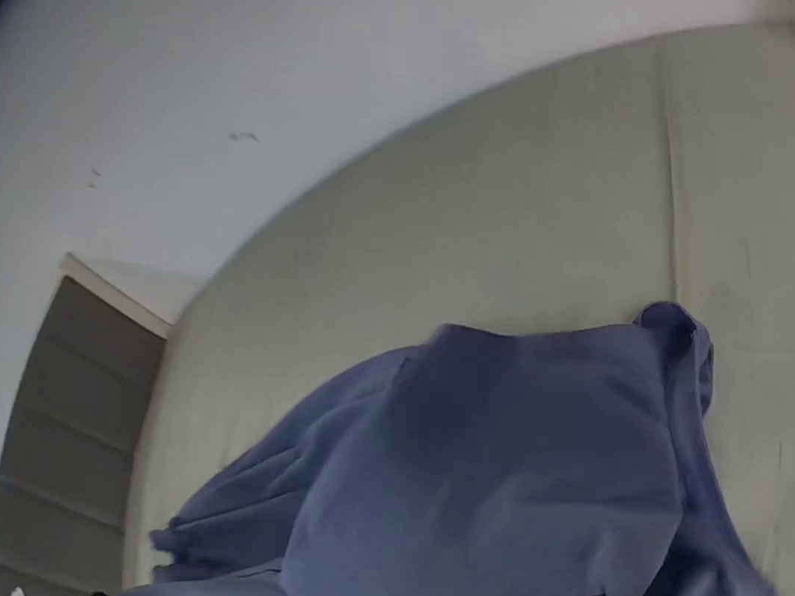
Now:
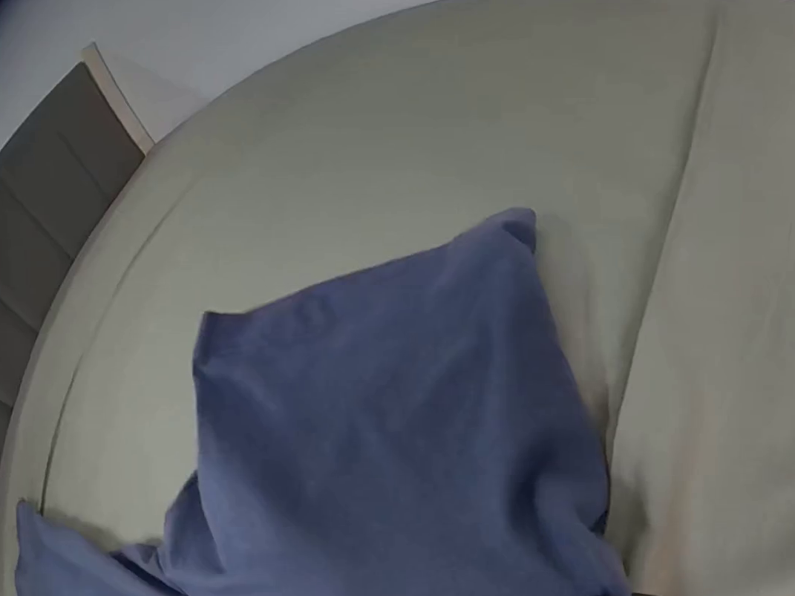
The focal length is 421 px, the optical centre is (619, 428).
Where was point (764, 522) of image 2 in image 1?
out of view
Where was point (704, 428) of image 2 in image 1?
out of view
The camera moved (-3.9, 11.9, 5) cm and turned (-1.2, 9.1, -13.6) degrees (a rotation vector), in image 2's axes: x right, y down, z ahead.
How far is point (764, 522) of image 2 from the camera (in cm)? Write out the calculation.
Match in image 1: out of view, so can't triangulate
Estimated depth ≈ 12.3 cm
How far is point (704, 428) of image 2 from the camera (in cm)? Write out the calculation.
Match in image 1: out of view, so can't triangulate
Estimated depth ≈ 13.4 cm
